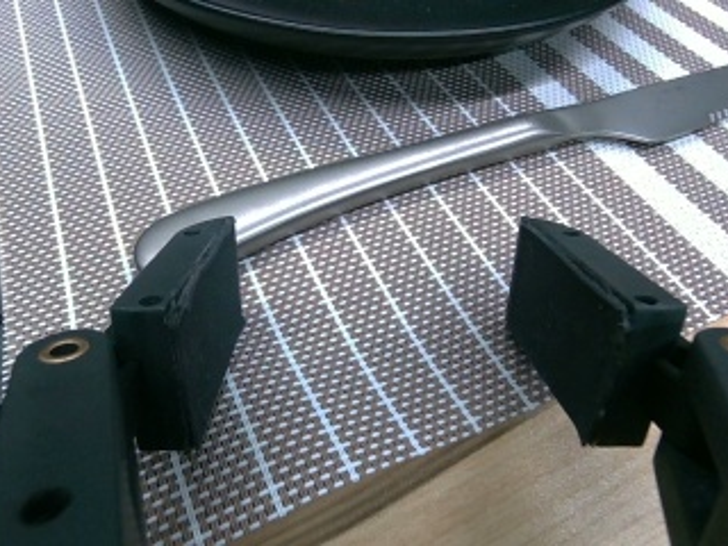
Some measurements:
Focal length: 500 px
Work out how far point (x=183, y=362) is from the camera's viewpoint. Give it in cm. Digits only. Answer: 6.0
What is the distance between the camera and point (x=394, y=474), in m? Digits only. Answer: 0.089
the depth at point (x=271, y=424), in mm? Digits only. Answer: 93
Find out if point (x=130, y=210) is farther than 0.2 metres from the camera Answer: no
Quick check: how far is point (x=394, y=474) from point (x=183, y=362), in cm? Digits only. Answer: 4.8
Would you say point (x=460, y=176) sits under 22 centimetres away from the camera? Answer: yes
